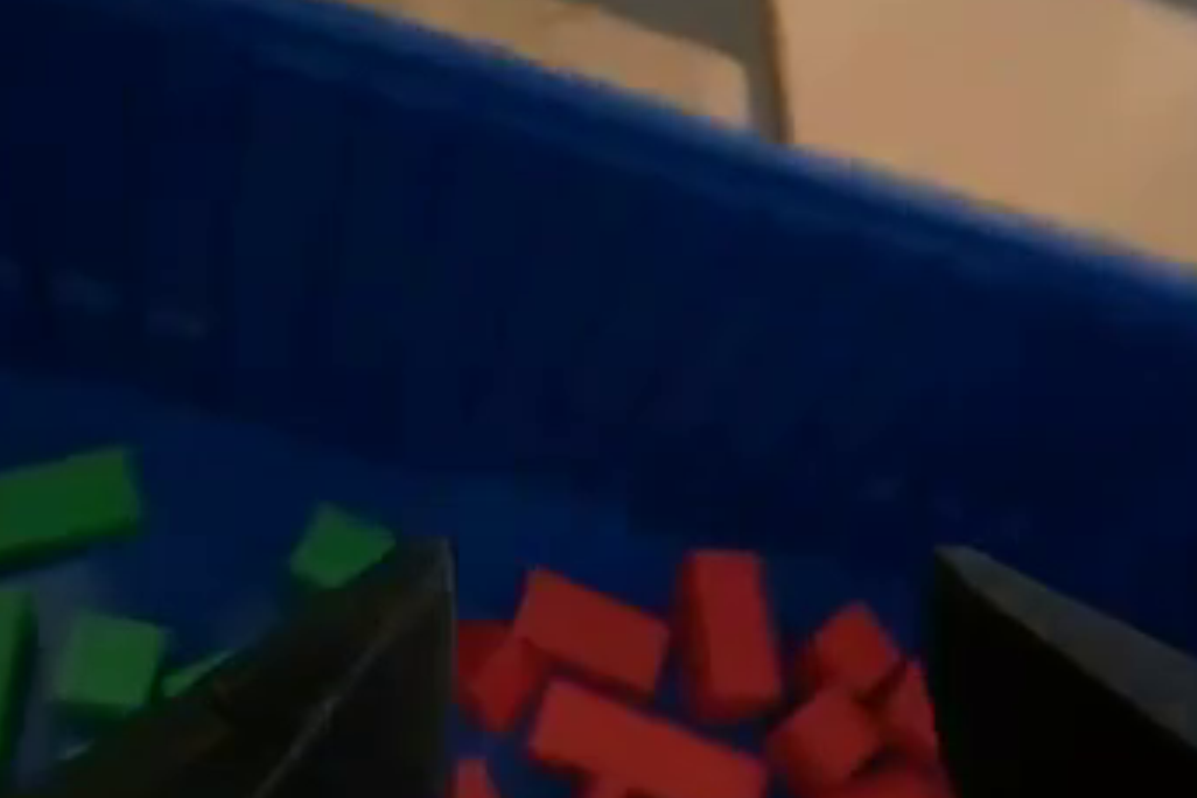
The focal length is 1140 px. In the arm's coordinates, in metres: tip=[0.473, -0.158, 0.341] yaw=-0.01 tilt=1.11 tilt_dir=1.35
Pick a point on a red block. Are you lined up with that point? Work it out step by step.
Red block: at (596, 736)
Going straight down, the gripper lands: below the image
Offset right in the image ≈ 0.128 m
Offset up in the image ≈ 0.117 m
Image right, in the arm's axes = (cos(yaw), sin(yaw)) = (cos(-0.01), sin(-0.01)) = (1.000, -0.010)
Image up, in the arm's axes = (-sin(yaw), cos(yaw)) = (0.010, 1.000)
Move = offset right * image right + offset up * image up = 0.128 * (1.000, -0.010) + 0.117 * (0.010, 1.000) = (0.129, 0.116) m
Target = tip + move = (0.473, -0.158) + (0.129, 0.116) = (0.602, -0.042) m
Length of the move = sqrt(0.129^2 + 0.116^2) = 0.173 m
Lined up (within 0.02 m)? 0.173 >= 0.02, so no
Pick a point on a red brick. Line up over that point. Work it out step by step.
Red brick: at (582, 628)
Going straight down, the gripper lands: below the image
Offset right in the image ≈ 0.119 m
Offset up in the image ≈ 0.159 m
Image right, in the arm's axes = (cos(yaw), sin(yaw)) = (cos(-0.01), sin(-0.01)) = (1.000, -0.010)
Image up, in the arm's axes = (-sin(yaw), cos(yaw)) = (0.010, 1.000)
Move = offset right * image right + offset up * image up = 0.119 * (1.000, -0.010) + 0.159 * (0.010, 1.000) = (0.121, 0.158) m
Target = tip + move = (0.473, -0.158) + (0.121, 0.158) = (0.594, 0.000) m
Length of the move = sqrt(0.121^2 + 0.158^2) = 0.199 m
Already lined up (within 0.02 m)? 0.199 >= 0.02, so no
